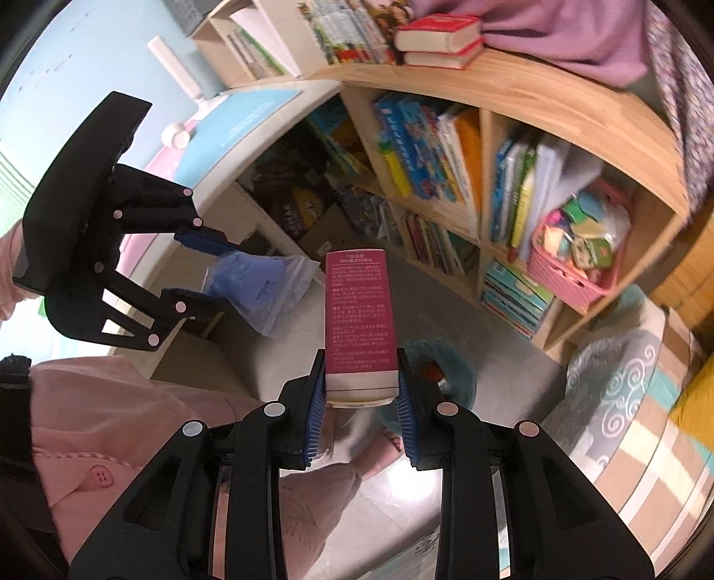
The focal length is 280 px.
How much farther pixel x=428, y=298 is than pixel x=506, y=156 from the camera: 61.1 cm.
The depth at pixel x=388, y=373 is 10.1 cm.
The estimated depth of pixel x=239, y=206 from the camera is 48.6 cm.
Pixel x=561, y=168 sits 29.0 cm from the camera.
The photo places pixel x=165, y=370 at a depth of 66.3 cm.
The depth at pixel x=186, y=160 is 45.1 cm.
